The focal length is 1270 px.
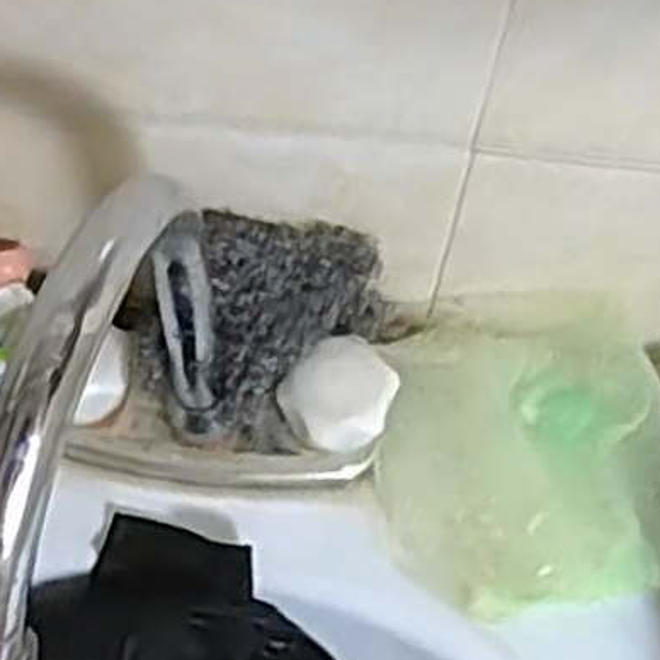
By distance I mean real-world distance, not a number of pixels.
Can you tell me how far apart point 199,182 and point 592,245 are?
137 millimetres

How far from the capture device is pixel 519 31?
1.117 ft

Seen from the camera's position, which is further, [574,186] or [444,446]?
[444,446]

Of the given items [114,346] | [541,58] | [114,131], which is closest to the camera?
[541,58]

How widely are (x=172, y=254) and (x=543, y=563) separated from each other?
0.20 meters

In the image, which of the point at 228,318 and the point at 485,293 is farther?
the point at 485,293

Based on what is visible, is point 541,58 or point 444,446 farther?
point 444,446

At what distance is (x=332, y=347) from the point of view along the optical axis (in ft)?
1.54

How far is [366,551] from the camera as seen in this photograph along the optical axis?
0.51 m

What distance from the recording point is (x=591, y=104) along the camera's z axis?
37.1cm

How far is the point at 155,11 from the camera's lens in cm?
34.7

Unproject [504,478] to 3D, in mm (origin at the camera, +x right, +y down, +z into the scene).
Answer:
(66, 57, 492)

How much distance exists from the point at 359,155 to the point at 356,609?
190mm

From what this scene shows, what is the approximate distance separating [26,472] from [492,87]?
0.584 feet

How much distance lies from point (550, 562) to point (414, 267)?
0.12 metres

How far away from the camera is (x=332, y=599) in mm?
503

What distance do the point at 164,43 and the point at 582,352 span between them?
22.6 centimetres

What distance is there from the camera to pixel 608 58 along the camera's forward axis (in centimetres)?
34.8

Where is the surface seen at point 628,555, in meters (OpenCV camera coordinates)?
(0.111, 0.085, 0.488)

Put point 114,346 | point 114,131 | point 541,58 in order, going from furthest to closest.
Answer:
point 114,346 → point 114,131 → point 541,58

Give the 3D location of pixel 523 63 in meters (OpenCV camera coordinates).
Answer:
(0.053, -0.073, 0.355)

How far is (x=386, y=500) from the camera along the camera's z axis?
504mm

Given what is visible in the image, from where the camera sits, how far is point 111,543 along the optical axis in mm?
490
